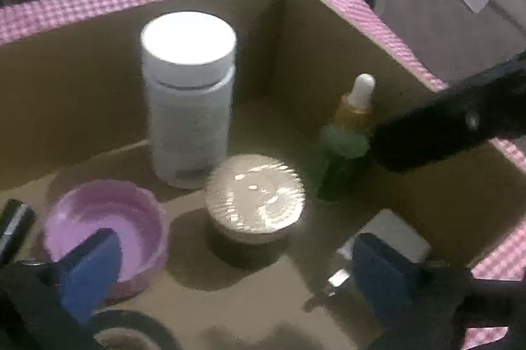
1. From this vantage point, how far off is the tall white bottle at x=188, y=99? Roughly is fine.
10 in or so.
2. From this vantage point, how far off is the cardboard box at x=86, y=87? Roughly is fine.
11 in or so.
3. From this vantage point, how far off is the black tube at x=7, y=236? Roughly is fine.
10 in or so.
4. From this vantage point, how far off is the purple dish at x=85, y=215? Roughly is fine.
11 in or so.
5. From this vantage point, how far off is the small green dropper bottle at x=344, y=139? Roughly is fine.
11 in or so.
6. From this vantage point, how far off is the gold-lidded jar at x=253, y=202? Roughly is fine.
10 in or so.
